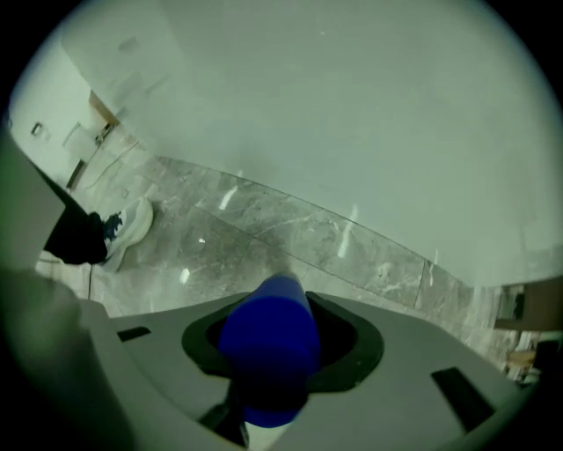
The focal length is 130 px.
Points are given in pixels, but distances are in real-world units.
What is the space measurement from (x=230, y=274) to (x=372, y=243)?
0.29 meters

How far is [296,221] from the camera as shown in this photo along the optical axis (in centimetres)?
26.8

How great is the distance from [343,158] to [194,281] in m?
0.33

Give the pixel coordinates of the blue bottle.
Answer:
[263,374]

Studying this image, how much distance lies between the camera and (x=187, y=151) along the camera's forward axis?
269 mm

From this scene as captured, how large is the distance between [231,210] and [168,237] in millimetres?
177

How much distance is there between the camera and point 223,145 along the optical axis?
203 millimetres

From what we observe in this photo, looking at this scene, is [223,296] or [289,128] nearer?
[289,128]

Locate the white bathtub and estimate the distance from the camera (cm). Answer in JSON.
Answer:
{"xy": [352, 122], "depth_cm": 9.5}

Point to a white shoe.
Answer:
(128, 224)

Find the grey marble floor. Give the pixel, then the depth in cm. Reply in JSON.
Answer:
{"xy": [263, 233], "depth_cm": 26.2}

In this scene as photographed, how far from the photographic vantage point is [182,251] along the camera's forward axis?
252mm

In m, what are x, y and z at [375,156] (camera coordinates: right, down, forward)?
(0.095, -0.074, 0.114)

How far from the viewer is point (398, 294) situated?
21.5 centimetres

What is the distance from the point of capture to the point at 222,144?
20.0cm

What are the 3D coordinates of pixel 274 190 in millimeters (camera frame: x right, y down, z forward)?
(-20, -80, 286)

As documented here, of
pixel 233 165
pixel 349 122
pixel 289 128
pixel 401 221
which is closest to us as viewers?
pixel 349 122

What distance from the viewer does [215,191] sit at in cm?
29.5

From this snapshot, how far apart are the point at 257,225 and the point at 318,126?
0.666 ft

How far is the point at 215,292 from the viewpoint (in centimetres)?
22.8

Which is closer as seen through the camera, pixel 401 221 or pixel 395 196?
pixel 395 196
